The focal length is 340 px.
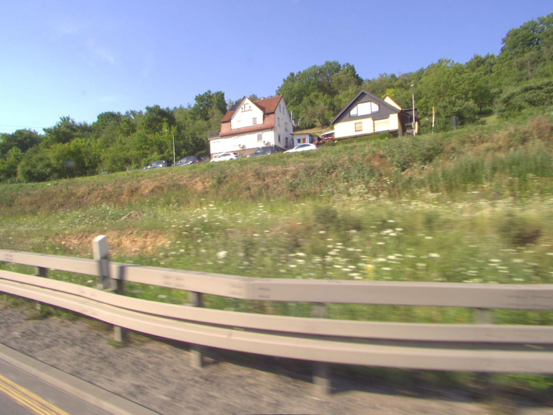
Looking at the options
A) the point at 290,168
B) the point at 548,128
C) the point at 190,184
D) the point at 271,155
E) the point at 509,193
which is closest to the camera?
the point at 509,193

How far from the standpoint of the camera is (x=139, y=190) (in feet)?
114

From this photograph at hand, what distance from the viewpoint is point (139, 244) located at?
1246 cm

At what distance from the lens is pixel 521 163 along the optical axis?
54.1ft

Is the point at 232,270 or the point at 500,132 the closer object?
the point at 232,270

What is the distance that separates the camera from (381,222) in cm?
789

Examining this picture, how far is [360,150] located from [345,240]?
2141 cm

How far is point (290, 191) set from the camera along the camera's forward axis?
23.8m

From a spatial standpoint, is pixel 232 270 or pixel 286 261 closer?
pixel 232 270

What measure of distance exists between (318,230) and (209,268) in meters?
3.00

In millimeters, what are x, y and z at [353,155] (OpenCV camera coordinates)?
(6240, -4020, 27371)

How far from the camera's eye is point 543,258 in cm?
613

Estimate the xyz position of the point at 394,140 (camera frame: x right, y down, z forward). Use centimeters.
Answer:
(1012, -552, 2909)

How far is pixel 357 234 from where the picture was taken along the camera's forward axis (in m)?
8.25

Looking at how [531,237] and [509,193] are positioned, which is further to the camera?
[509,193]

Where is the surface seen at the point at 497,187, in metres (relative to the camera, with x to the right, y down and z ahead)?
(10.20, -0.87, 15.59)

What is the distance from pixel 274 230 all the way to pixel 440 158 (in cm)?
1582

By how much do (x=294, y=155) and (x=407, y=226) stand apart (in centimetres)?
2572

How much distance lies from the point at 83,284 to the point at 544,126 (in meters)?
23.4

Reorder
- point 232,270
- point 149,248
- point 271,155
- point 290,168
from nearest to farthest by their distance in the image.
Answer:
point 232,270 → point 149,248 → point 290,168 → point 271,155

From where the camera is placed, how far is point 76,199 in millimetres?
37175

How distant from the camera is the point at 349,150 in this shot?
96.2ft

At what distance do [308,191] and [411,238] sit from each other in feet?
50.6
